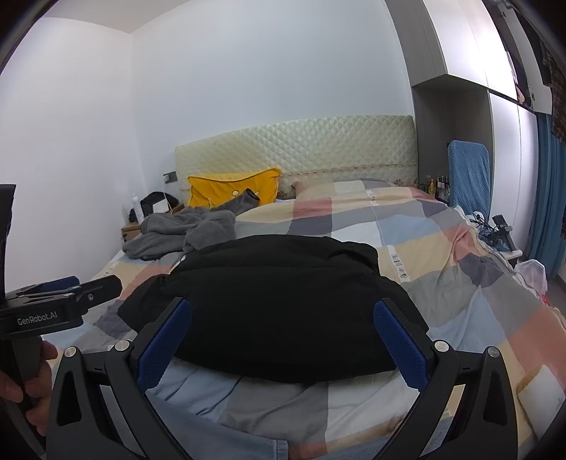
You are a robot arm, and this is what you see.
> Depth of the surface at (338, 145) from the viewer in m?
About 1.27 meters.
> Length of the straight line joining the surface at (338, 145) and the surface at (126, 93) in m?
About 1.89 meters.
> Of the surface at (178, 96) and the surface at (415, 398), is the latter farther from the camera?
No.
> Please tell me the depth of the surface at (289, 61) as seen from the camera. Measure in m.
About 1.15 meters.
> Check which of the surface at (126, 93) and the surface at (141, 305) is farther from the camera.
The surface at (126, 93).
> Compute the depth of the surface at (108, 184) in camera coordinates. Measure in m.
About 1.23 meters.
